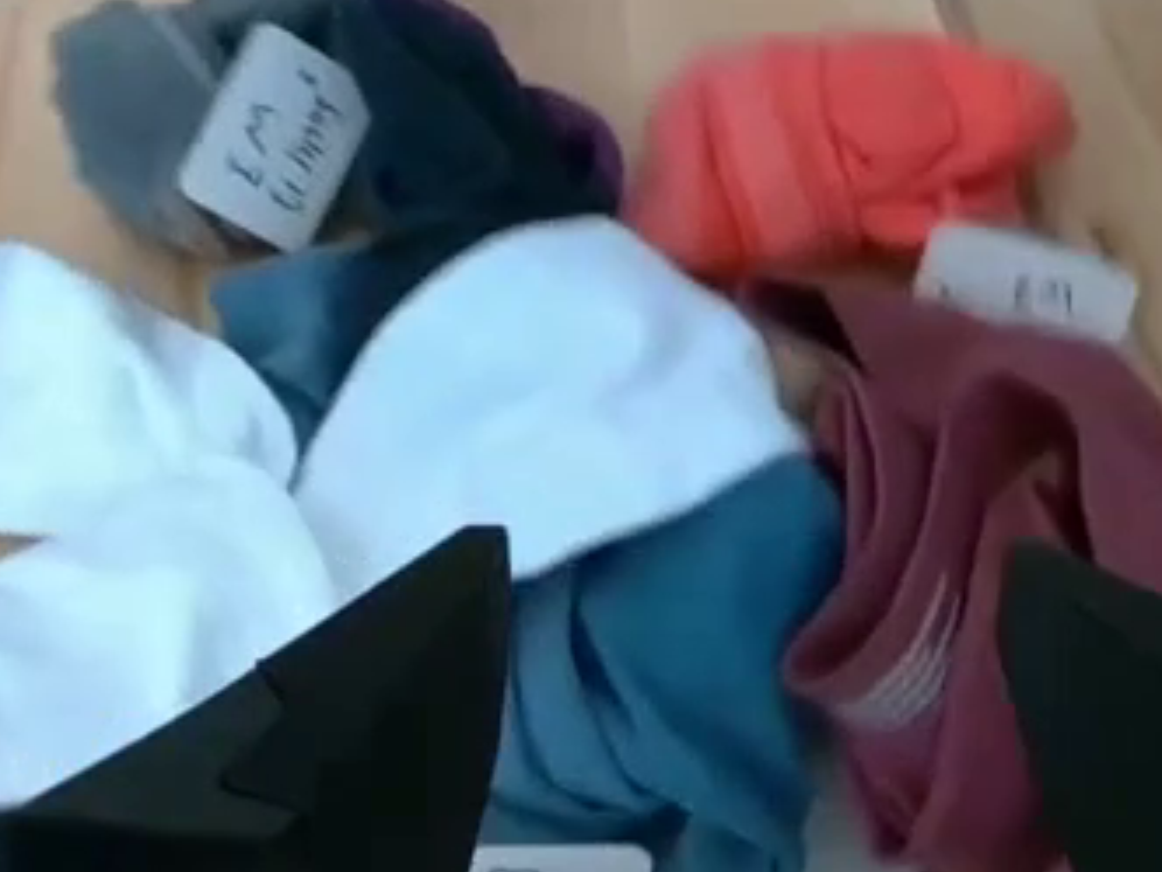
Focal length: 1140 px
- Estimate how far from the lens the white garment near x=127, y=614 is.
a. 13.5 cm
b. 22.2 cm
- b
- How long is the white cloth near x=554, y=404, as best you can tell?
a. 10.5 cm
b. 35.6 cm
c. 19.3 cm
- a
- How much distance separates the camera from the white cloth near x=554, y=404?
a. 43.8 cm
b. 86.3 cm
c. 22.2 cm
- c
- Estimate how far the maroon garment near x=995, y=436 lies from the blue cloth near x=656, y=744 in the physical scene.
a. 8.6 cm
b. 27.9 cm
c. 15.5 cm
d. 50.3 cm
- a
